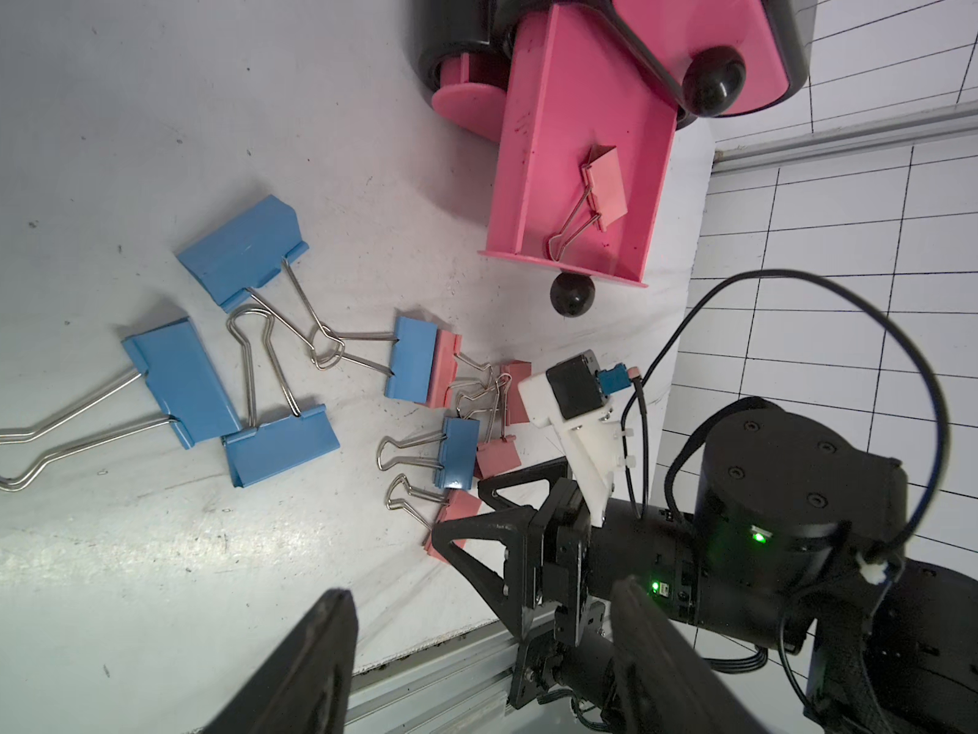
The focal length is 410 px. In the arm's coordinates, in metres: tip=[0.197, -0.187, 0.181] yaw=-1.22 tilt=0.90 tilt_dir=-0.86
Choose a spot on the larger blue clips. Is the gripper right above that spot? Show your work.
Larger blue clips: pixel (183, 387)
Going straight down, the gripper lands at: (215, 438)
Offset right in the image ≈ -0.013 m
Offset up in the image ≈ 0.027 m
Image right, in the arm's axes = (cos(yaw), sin(yaw)) = (cos(-1.22), sin(-1.22)) = (0.344, -0.939)
Image up, in the arm's axes = (-sin(yaw), cos(yaw)) = (0.939, 0.344)
Move = offset right * image right + offset up * image up = -0.013 * (0.344, -0.939) + 0.027 * (0.939, 0.344) = (0.021, 0.021) m
New position = tip + move = (0.197, -0.187) + (0.021, 0.021) = (0.218, -0.166) m
Length of the move = sqrt(0.021^2 + 0.021^2) = 0.030 m
Lined up (within 0.02 m)? 0.030 >= 0.02, so no
